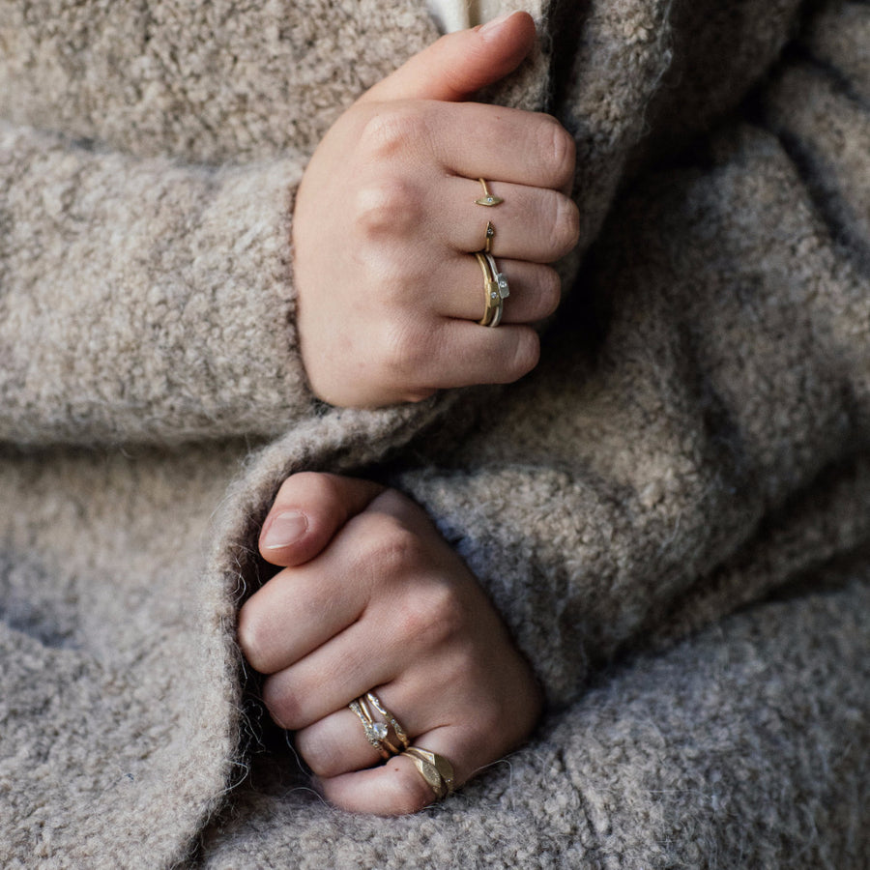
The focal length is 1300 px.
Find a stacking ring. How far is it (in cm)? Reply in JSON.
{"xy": [492, 290], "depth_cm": 32.2}
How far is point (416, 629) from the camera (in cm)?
32.3
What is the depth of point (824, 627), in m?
0.405
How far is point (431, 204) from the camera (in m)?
0.318
